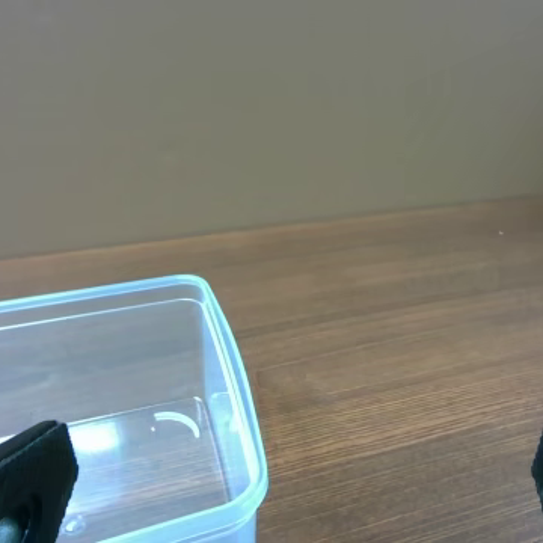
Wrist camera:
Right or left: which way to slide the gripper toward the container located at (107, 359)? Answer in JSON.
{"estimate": "left"}
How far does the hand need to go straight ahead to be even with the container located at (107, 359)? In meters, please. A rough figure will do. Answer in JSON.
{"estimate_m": 0.19}
